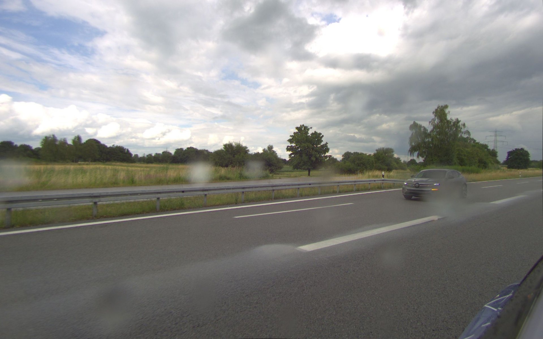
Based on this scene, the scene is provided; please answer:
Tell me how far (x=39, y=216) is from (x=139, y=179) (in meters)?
11.5

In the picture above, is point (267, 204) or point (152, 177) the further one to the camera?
point (152, 177)

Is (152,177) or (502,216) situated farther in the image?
(152,177)

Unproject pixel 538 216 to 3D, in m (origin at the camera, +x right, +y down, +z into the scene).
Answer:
(8.31, 1.49, 8.62)

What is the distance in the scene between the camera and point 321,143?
51057mm

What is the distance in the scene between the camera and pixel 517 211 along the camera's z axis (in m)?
9.51

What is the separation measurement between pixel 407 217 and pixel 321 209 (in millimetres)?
2811

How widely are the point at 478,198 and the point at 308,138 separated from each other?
38.4 m

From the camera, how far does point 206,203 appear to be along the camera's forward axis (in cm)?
1169

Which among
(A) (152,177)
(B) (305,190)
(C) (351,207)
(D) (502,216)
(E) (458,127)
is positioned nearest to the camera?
(D) (502,216)

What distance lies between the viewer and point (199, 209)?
1008 cm

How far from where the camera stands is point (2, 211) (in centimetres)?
869

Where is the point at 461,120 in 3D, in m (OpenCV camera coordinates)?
(49.87, -11.30, 72.40)

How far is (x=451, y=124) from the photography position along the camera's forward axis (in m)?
72.8

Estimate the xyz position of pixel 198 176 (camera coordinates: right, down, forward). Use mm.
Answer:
(-5754, 826, 23479)

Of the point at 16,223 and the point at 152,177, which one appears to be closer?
the point at 16,223

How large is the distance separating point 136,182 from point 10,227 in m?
12.7

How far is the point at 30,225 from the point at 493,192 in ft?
72.8

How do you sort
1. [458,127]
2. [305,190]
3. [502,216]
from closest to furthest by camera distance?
1. [502,216]
2. [305,190]
3. [458,127]

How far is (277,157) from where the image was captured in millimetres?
71645

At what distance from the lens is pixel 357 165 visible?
62.4 meters

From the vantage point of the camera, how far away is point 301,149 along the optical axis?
172ft

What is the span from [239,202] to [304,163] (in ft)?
129
